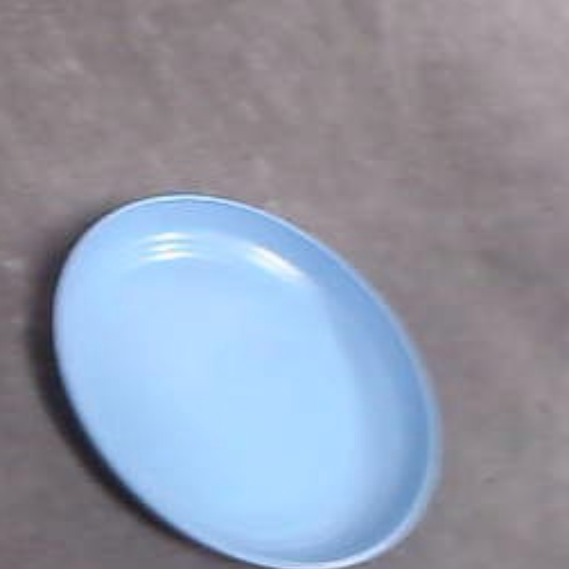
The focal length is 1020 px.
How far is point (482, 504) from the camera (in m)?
0.540
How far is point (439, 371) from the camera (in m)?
0.580
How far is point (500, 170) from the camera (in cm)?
72.1
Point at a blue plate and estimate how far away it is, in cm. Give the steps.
Pixel: (251, 389)
Endpoints: (91, 229), (401, 538)
Size in pixels = sqrt((401 - 91)^2 + (538 - 229)^2) = 438 px
True size ≈ 20.1 cm
Distance from the camera = focal length * true size / size in pixels = 1020 * 20.1 / 438 = 46.8 cm
